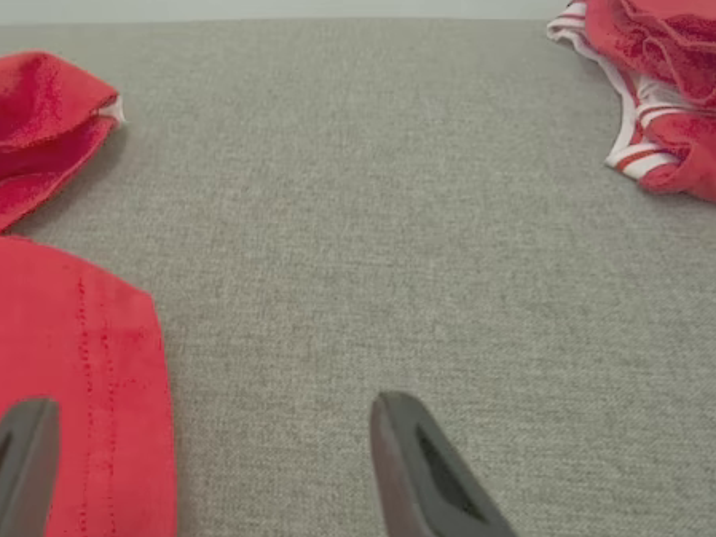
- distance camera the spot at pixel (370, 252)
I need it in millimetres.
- 243 mm.
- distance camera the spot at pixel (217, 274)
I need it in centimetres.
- 23.2 cm.
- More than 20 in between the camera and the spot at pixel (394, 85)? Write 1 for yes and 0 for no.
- 0
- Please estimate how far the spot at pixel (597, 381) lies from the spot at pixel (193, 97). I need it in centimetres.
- 20.4 cm.
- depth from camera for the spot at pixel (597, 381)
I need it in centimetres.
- 20.7 cm.
